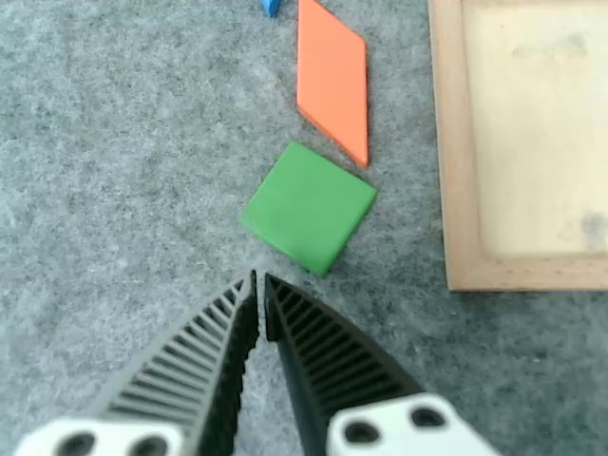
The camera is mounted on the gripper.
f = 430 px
Would the robot find the green square narrow enough for its fingers, which open to 6 cm?
=> Yes
From the orange parallelogram near (332, 73) to the green square near (309, 204): what is the 3D move in camera-relative left/right, up/down and forward/back? [cm] Use signs: + is right and up and forward.
=> (-0.9, -4.9, -1.0)
